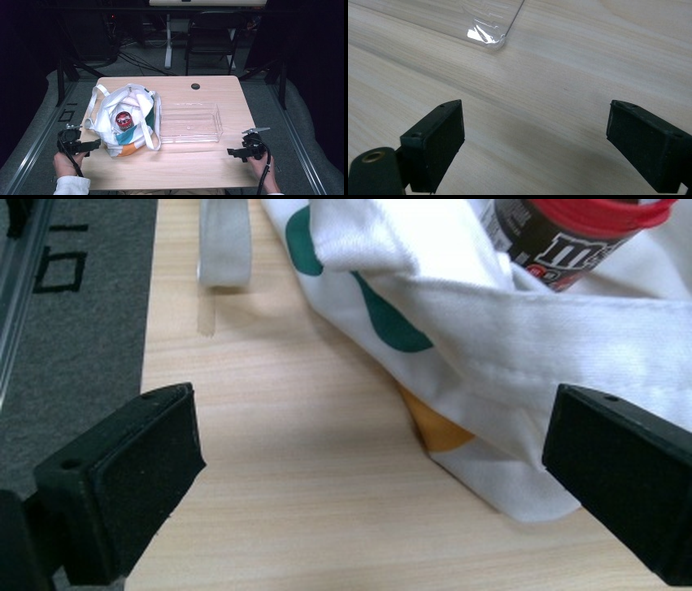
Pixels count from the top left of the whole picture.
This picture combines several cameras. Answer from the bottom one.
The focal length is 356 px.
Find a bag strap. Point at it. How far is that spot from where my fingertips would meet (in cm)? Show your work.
Where the fingertips would meet: at (377, 401), depth ≈ 11.2 cm
Bag strap: at (224, 240), depth ≈ 15.5 cm
Forward = object depth − fingertip depth = 15.5 − 11.2 = 4.3 cm
Right of the fingertips ≈ -6.3 cm
Down from the fingertips ≈ -7.0 cm
Total distance = √(forward² + right² + down²) = √(4.3² + (-6.3)² + (-7.0)²) = 10.4 cm
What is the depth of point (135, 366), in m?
0.838
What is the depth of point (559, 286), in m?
0.183
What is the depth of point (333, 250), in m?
0.104
